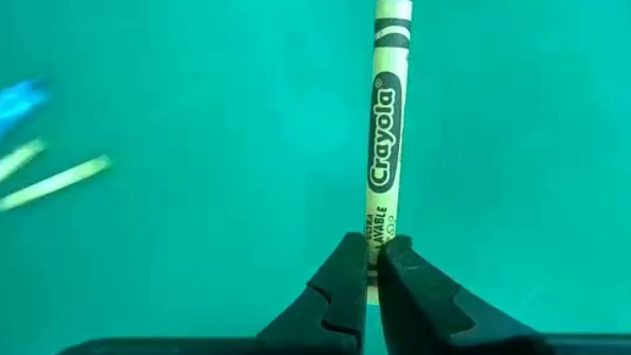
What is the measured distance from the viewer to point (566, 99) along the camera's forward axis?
19.0 centimetres

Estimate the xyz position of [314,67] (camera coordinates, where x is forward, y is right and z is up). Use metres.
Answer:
(0.217, 0.000, 0.059)

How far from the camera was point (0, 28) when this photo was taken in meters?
0.257

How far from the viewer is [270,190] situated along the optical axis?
227 millimetres

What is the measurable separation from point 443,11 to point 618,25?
0.274ft

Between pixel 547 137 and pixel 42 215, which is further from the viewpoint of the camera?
pixel 42 215

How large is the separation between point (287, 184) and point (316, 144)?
2.8cm

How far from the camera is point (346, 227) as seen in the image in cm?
21.9

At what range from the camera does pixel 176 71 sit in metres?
0.234

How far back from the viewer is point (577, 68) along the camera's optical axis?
188mm

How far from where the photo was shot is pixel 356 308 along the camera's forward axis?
6.6 cm

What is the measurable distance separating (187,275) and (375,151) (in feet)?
0.604

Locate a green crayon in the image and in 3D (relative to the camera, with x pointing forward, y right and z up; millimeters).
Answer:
[386,144], at (94, 17, 8)

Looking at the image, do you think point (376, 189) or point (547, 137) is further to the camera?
point (547, 137)

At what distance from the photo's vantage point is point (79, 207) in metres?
0.254

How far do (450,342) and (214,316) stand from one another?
0.209 metres

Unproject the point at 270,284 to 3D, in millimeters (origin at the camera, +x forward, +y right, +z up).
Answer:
(231, -26, -62)

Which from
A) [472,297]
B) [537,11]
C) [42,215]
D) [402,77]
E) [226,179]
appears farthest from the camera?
[42,215]
